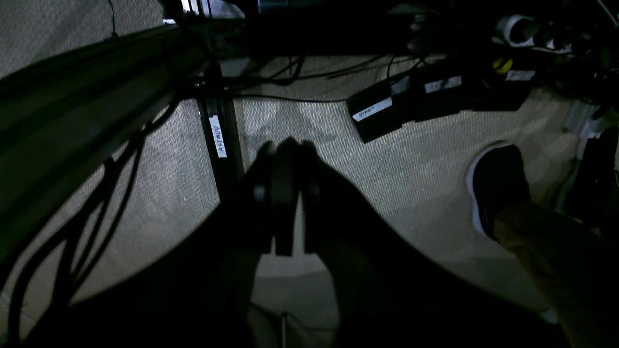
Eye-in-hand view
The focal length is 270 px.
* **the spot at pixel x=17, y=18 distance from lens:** 36.4 centimeters
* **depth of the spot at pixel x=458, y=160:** 47.1 centimeters
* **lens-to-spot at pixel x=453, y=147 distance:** 45.9 centimeters
